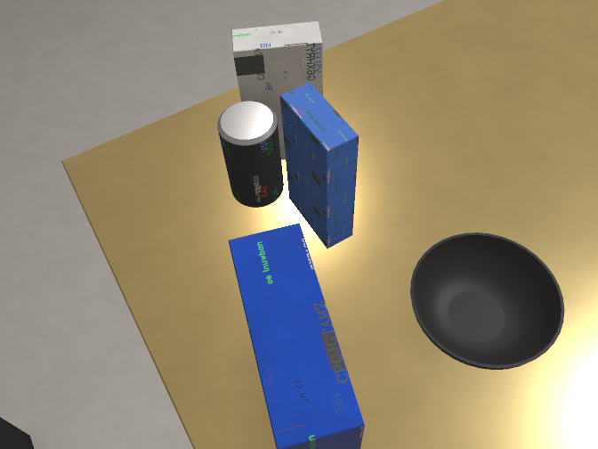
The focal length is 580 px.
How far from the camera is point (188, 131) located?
0.80 metres

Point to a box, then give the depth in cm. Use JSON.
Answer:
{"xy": [319, 163], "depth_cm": 57.2}

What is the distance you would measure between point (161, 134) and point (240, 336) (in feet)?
1.05

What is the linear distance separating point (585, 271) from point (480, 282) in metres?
0.12

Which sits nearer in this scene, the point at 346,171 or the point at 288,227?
the point at 288,227

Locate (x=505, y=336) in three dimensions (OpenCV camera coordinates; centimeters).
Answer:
(21.6, 11.7, 60.9)

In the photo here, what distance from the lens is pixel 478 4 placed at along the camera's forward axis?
93.0 centimetres

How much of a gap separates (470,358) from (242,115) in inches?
13.82

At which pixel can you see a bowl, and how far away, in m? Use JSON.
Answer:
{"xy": [487, 301], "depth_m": 0.633}

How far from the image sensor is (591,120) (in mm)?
780

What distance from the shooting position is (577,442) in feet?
1.81

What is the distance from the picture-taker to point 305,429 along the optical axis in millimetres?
361

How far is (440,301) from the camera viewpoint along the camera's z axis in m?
0.63

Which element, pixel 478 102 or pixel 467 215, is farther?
pixel 478 102

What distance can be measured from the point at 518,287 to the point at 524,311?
0.088ft

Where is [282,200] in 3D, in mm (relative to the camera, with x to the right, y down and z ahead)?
(-21, -29, 726)

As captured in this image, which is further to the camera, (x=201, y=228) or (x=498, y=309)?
(x=201, y=228)

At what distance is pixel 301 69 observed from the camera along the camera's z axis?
2.106ft

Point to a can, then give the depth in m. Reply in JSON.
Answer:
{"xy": [252, 152], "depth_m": 0.634}

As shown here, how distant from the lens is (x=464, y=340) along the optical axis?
608 mm
